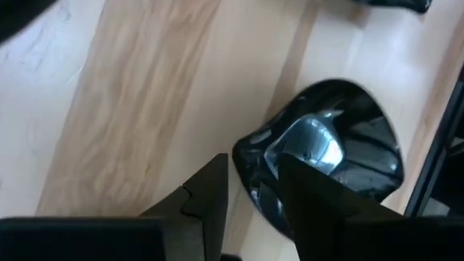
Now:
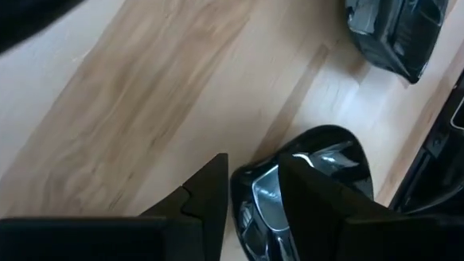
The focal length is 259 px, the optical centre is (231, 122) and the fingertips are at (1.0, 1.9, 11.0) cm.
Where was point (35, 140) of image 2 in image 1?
[59, 153]
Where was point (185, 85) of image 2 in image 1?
[177, 75]
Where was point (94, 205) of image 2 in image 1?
[123, 198]
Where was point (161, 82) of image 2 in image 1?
[154, 78]
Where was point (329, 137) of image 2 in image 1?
[331, 92]
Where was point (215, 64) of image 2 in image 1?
[200, 47]
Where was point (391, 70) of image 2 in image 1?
[391, 4]
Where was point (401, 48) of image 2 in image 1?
out of view
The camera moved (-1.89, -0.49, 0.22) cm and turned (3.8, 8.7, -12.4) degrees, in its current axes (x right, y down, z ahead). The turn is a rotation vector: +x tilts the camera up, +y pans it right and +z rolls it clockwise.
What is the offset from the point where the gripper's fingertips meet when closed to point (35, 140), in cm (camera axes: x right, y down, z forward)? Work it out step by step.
Match in image 1: (59, 153)
Lens distortion: small
With the camera's turn undone = (59, 153) rotated by (-3.8, -8.7, 12.4) degrees = (-11, 128)
Parallax in x = -11 - 35 = -46 px
Pixels from centre = -11 - 231 = -242 px
Depth = (focal length * move right - pixels from centre * move ahead) / parallax = (259 * (-1.89) - (-242) * 0.22) / (-46) = (-489.51 - (-53.24)) / (-46) = -436.27 / (-46) = 9.5 cm
Right of the camera = (x - centre x) * depth / focal length = (35 - 231) * 9.5 / 259 = -7.2 cm
Down from the camera = (y - centre y) * depth / focal length = (140 - 122) * 9.5 / 259 = 0.7 cm
Offset = (right, down, depth) - fingertips = (-7.2, 0.7, 9.5) - (1.0, 1.9, 11.0) = (-8.2, -1.2, -1.5) cm
Would the fingertips close on that exact spot? no
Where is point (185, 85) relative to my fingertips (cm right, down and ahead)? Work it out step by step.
Match in image 1: (177, 75)
Lens distortion: small
With the camera's turn undone = (177, 75) rotated by (-3.8, -8.7, 12.4) degrees = (146, 76)
Parallax in x = 146 - 185 = -39 px
Pixels from centre = 146 - 231 = -85 px
Depth = (focal length * move right - pixels from centre * move ahead) / parallax = (259 * (-1.89) - (-85) * 0.22) / (-39) = (-489.51 - (-18.7)) / (-39) = -470.81 / (-39) = 12.1 cm
Right of the camera = (x - centre x) * depth / focal length = (185 - 231) * 12.1 / 259 = -2.1 cm
Down from the camera = (y - centre y) * depth / focal length = (85 - 122) * 12.1 / 259 = -1.7 cm
Offset = (right, down, depth) - fingertips = (-2.1, -1.7, 12.1) - (1.0, 1.9, 11.0) = (-3.1, -3.6, 1.1) cm
Would the fingertips close on that exact spot? no
